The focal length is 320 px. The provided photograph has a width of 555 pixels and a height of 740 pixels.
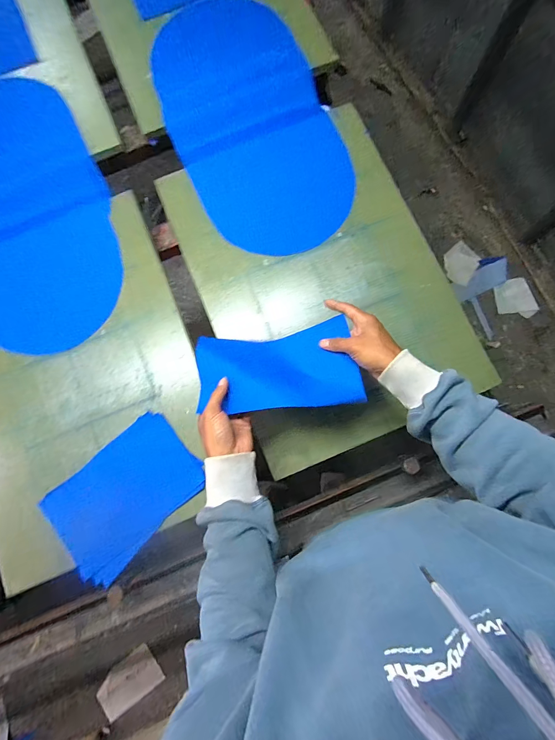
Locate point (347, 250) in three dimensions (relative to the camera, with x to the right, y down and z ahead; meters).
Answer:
(0.132, -0.228, 0.611)

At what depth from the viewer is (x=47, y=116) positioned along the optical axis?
735 mm

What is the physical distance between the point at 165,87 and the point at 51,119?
28.9 cm

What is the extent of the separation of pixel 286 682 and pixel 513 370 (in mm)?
1564

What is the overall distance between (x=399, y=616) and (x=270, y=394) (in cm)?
29.3

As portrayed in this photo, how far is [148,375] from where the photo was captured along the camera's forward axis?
608mm

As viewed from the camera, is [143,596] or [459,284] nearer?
[143,596]

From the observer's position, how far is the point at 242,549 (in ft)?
1.250

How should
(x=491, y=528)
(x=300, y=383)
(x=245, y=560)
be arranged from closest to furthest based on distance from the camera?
1. (x=491, y=528)
2. (x=245, y=560)
3. (x=300, y=383)

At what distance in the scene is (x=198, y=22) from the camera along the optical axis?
665mm

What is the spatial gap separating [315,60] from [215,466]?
0.904 metres

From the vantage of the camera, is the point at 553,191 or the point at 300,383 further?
the point at 553,191

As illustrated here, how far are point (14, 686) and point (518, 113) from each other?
9.072 feet

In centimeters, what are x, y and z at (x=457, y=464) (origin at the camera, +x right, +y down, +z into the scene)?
(22.2, 11.7, 39.6)

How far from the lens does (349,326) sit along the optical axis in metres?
0.494

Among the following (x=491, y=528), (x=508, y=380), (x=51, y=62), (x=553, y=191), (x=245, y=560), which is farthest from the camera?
(x=508, y=380)

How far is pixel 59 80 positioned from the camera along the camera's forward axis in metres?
0.716

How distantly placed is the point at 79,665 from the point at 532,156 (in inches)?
98.15

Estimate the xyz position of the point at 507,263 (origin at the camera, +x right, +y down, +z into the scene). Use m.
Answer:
(0.979, -0.455, 1.369)

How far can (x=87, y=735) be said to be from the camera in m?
1.103

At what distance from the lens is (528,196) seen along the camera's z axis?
4.089 feet

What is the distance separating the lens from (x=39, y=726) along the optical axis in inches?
46.41

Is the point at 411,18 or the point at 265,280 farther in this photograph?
the point at 411,18
